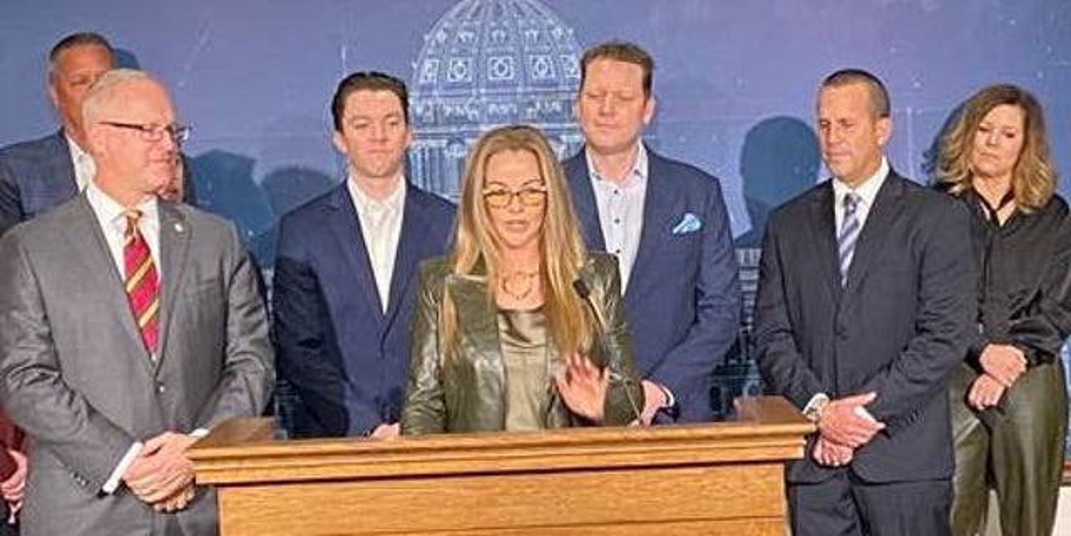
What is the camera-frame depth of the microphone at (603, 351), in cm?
327.9
